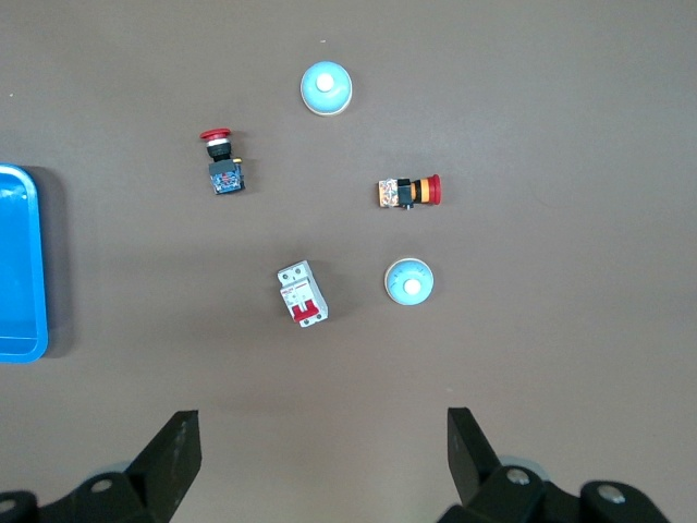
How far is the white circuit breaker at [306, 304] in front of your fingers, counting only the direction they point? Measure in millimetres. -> Approx. 345 mm.
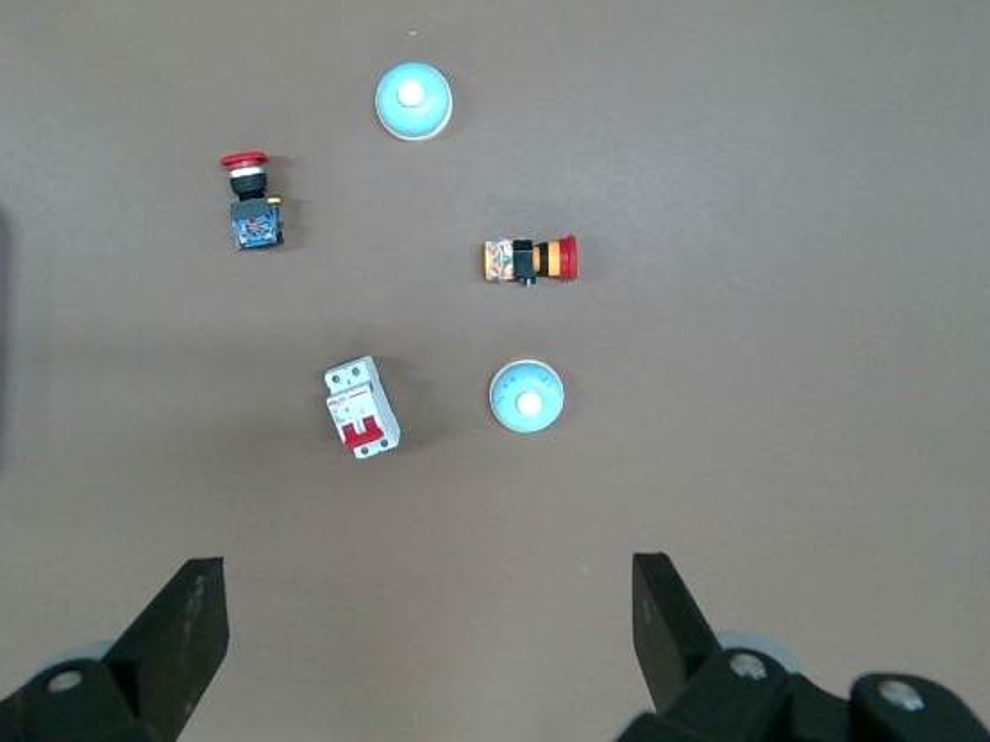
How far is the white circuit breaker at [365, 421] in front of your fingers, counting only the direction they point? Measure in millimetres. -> Approx. 378 mm.
